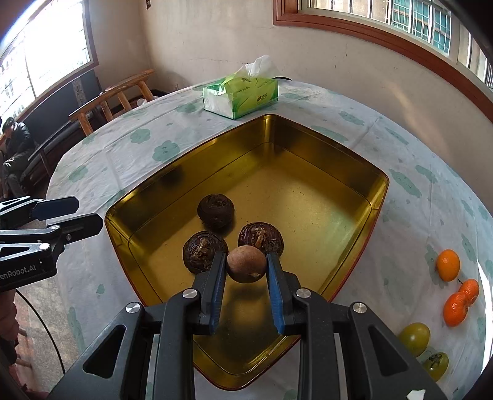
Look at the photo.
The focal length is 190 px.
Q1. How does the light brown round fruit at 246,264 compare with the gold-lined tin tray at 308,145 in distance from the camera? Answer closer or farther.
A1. closer

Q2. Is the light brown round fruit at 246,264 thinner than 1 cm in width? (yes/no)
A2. no

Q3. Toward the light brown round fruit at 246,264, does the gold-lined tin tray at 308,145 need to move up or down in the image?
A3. down

